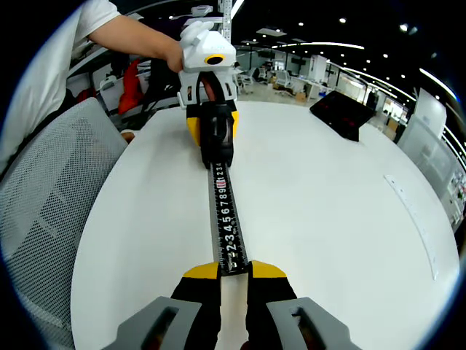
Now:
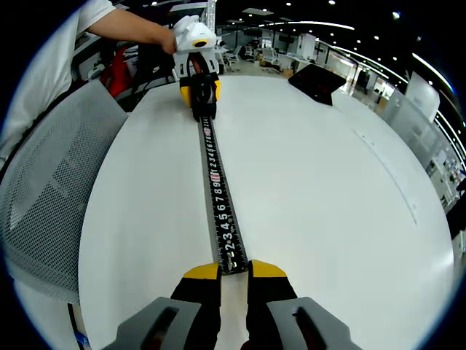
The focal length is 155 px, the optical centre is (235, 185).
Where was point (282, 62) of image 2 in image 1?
[295, 85]
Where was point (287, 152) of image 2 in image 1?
[320, 222]
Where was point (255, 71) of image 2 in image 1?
[269, 94]
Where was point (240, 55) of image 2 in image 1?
[254, 77]
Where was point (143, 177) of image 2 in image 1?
[134, 249]
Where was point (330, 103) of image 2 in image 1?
[356, 139]
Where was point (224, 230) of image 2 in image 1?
moved
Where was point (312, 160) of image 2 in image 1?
[347, 232]
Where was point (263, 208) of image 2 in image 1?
hidden
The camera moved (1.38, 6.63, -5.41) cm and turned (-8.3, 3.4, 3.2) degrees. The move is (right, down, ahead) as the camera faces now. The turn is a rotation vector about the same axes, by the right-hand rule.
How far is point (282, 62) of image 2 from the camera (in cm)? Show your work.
Match in image 1: (295, 85)
Lens distortion: too large to triangulate
Depth by eye ≈ 343.1 cm
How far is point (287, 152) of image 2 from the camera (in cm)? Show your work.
Match in image 1: (320, 222)
Lens distortion: too large to triangulate
Depth by eye ≈ 22.5 cm
